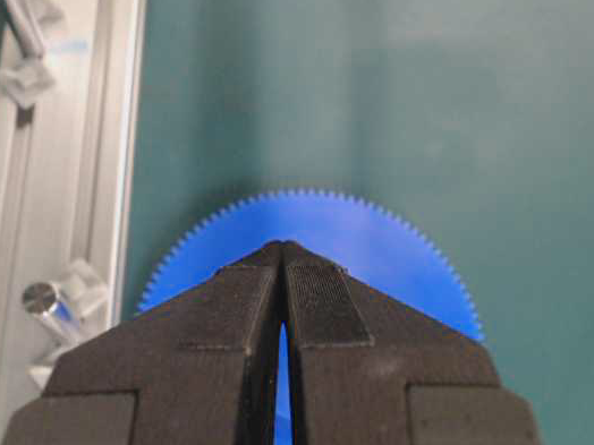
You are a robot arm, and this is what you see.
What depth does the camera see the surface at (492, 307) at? ~13.6 inches
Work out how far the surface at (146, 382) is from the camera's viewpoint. ~3.6 inches
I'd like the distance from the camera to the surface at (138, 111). ~14.3 inches
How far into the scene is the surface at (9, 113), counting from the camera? ~13.0 inches
